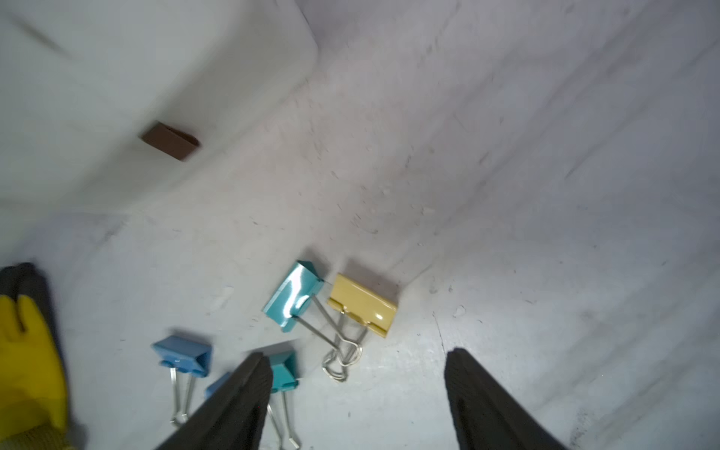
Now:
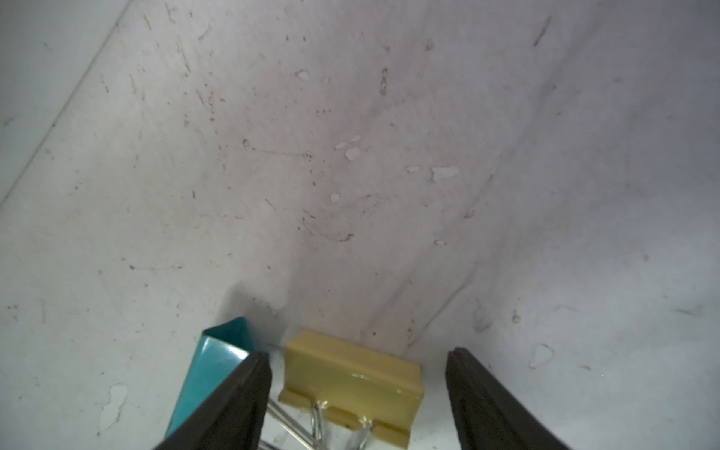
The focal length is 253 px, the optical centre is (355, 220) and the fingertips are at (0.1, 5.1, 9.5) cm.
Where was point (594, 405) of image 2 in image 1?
[482, 341]
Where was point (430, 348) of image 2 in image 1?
[405, 297]
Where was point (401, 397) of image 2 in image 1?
[386, 312]
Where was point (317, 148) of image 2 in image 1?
[369, 185]
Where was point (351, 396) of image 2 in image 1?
[361, 308]
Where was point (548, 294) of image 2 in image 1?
[467, 280]
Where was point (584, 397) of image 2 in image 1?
[477, 336]
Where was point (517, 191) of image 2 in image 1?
[461, 227]
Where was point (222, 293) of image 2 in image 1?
[302, 247]
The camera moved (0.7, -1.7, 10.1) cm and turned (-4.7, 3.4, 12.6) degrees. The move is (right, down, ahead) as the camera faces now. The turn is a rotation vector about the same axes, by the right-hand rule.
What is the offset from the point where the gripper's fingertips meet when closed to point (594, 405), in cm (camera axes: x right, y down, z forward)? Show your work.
Same point in image 1: (482, 341)
Lens distortion: small
Corrected for the turn = (482, 341) rotated by (4.7, -3.4, -12.6) degrees = (480, 287)
Disparity in y = 287 − 405 = -118 px
Pixels from centre = 287 − 220 = 67 px
Depth = (focal length × move down − pixels from centre × move ahead) / disparity = (253 × (-1.7) − 67 × 10.1) / (-118) = (-430.1 − 676.7) / (-118) = -1106.8 / (-118) = 9.4 cm
Right of the camera ≈ 8.9 cm
Down from the camera ≈ 6.5 cm
Offset = (right, down, depth) − fingertips = (8.9, 6.5, 9.4) − (0.1, 5.1, 9.5) = (8.8, 1.4, -0.1) cm
Between the fingers? no
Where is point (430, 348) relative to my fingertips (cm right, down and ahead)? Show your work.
Same point in image 1: (405, 297)
Lens distortion: small
Corrected for the turn = (405, 297) rotated by (4.7, -3.4, -12.6) degrees = (402, 264)
Disparity in y = 264 − 348 = -84 px
Pixels from centre = 264 − 220 = 44 px
Depth = (focal length × move down − pixels from centre × move ahead) / disparity = (253 × (-1.7) − 44 × 10.1) / (-84) = (-430.1 − 444.4) / (-84) = -874.5 / (-84) = 10.4 cm
Right of the camera ≈ 3.1 cm
Down from the camera ≈ 4.9 cm
Offset = (right, down, depth) − fingertips = (3.1, 4.9, 10.4) − (0.1, 5.1, 9.5) = (3.0, -0.2, 0.9) cm
Between the fingers? maybe
